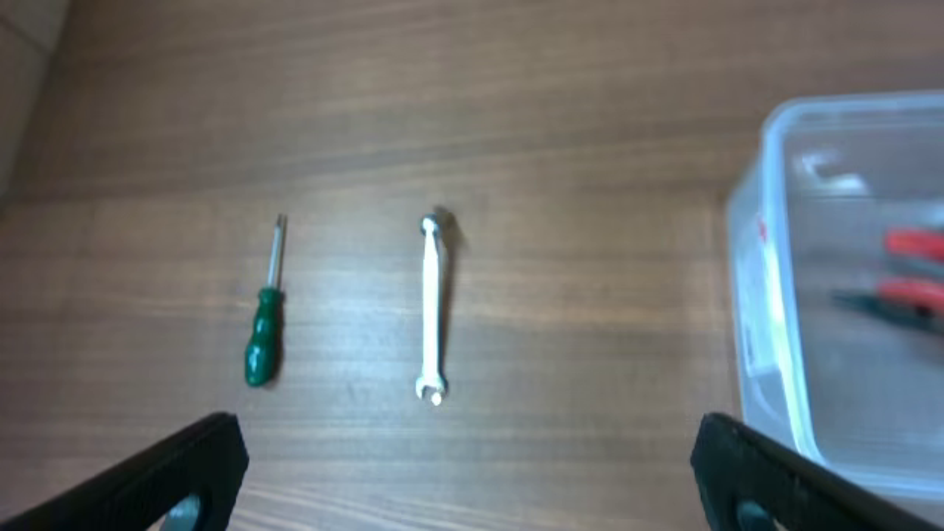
Prompt: Suppose a robot must pull the container @ 841,370, not push it, so it lines up with the image centre. Which side of the container @ 841,370 should the gripper hold, right or left?
Response: left

Prompt: To slide the container @ 841,370 toward the centre of the photo, which side of it should you push on, right or left?
Response: right

